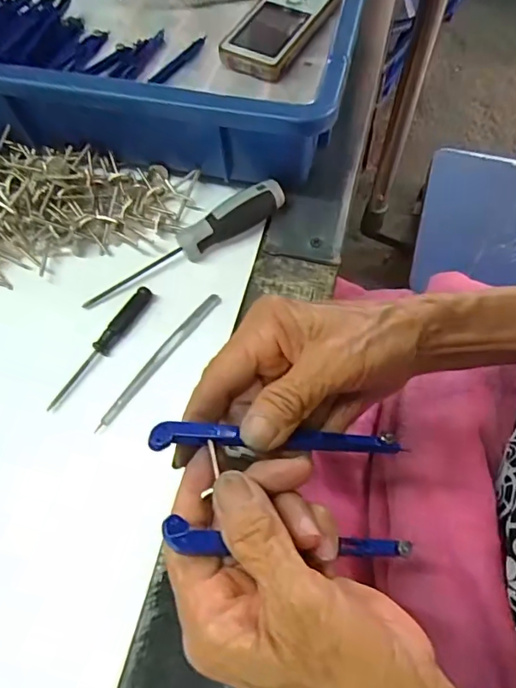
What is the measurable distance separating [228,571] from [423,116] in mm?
1424

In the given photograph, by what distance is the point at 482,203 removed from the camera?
1002 mm

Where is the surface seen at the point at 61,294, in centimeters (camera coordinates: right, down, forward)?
(-13.1, -3.3, 32.7)

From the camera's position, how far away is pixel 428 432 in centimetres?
31.9

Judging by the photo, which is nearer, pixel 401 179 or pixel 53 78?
pixel 53 78

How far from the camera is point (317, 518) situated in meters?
0.199

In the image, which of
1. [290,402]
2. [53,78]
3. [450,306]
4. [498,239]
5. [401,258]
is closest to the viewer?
[290,402]

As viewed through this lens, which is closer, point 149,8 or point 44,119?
point 44,119

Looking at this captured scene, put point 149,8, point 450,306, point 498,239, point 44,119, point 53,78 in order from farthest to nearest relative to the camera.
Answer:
point 498,239
point 149,8
point 44,119
point 53,78
point 450,306

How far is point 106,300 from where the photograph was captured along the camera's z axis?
0.316 metres

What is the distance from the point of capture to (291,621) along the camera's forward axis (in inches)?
5.95

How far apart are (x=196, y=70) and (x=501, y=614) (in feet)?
1.437

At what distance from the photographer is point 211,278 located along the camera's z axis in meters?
0.322

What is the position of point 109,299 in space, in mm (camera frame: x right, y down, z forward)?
(-95, -29, 316)

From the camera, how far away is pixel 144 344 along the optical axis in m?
0.306

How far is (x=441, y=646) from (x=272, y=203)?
27.2 centimetres

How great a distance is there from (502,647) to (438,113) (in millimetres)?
1388

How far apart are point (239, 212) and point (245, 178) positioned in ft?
0.141

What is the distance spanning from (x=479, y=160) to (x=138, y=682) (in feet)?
3.873

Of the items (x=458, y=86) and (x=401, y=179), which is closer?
(x=401, y=179)

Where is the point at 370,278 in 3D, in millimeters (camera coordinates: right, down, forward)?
(256, -149, 1121)

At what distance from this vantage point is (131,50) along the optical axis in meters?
0.422

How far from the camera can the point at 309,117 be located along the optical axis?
0.913 feet
